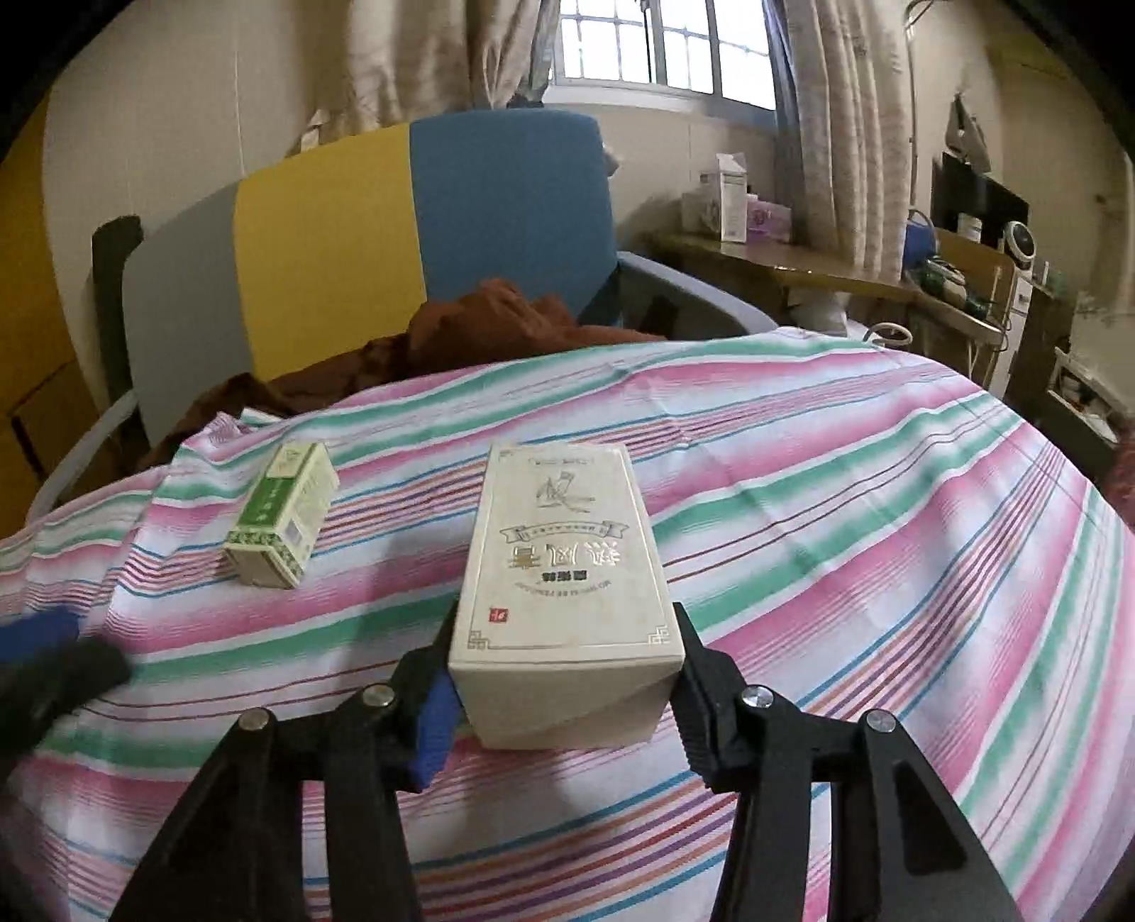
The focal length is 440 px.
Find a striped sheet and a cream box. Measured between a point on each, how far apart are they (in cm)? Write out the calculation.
Striped sheet: at (865, 530), depth ≈ 18.1 cm
Cream box: at (565, 654), depth ≈ 8.3 cm
Difference in the image plane ≈ 15.1 cm
Depth difference = 18.1 − 8.3 = 9.8 cm
Straight-line distance = √(difference in the image plane² + depth difference²) = √(15.1² + 9.8²) = 18.0 cm
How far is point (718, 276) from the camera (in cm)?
77.9
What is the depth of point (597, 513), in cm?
11.5
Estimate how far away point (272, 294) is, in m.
0.619
